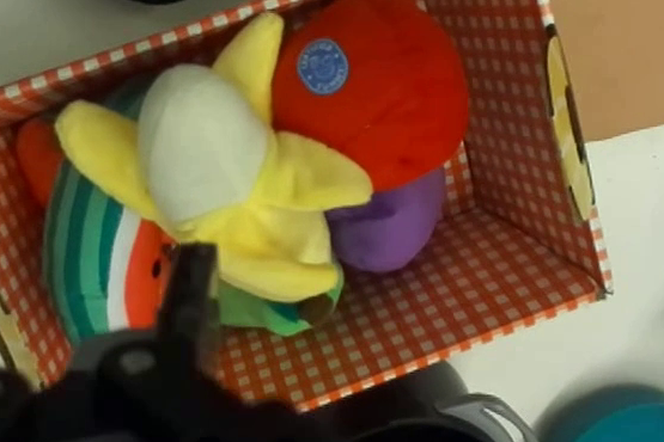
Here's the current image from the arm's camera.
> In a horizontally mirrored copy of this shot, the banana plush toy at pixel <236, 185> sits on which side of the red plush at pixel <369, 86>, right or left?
Right
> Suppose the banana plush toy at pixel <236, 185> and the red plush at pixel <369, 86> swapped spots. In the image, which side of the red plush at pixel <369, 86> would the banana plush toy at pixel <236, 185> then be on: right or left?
Right
